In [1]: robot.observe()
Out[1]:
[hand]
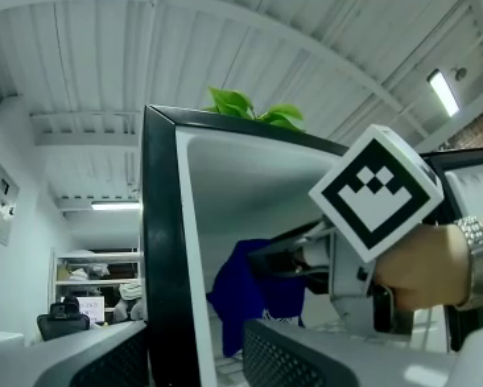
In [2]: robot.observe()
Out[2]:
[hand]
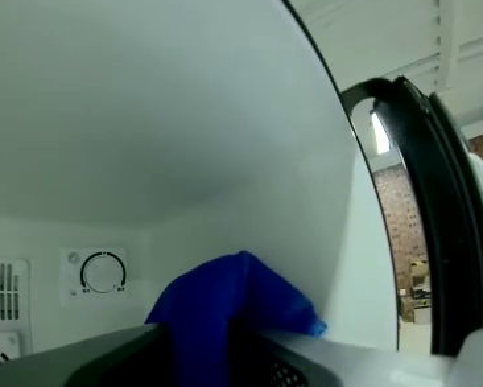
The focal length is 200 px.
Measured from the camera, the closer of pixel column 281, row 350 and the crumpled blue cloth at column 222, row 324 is pixel column 281, row 350.
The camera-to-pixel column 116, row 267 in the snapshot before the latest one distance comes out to 3.09 m.
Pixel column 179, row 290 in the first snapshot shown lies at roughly 0.08 m from the camera.
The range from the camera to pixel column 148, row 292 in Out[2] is 0.17 m.
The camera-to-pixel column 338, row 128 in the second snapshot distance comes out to 0.09 m.
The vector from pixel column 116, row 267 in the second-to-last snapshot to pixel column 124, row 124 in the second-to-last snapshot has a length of 2.67 m.
